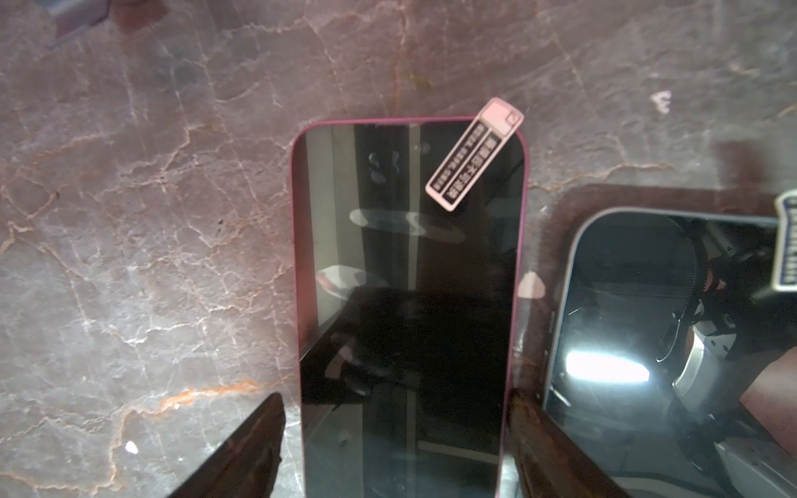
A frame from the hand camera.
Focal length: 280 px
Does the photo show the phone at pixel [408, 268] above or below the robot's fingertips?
Above.
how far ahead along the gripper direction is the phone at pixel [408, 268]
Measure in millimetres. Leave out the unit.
17
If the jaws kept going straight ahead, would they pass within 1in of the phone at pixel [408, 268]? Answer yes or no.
No.
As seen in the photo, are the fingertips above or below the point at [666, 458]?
Above.
